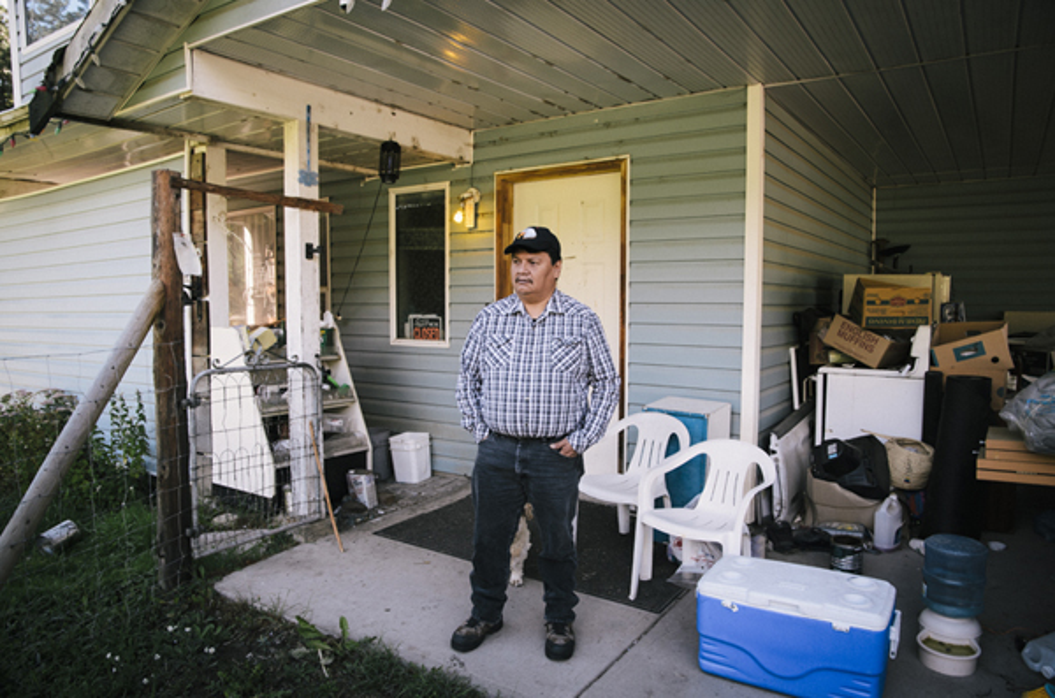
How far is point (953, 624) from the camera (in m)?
2.84
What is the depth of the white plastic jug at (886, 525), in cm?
416.0
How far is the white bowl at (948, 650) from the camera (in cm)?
278.8
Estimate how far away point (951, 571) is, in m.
2.81
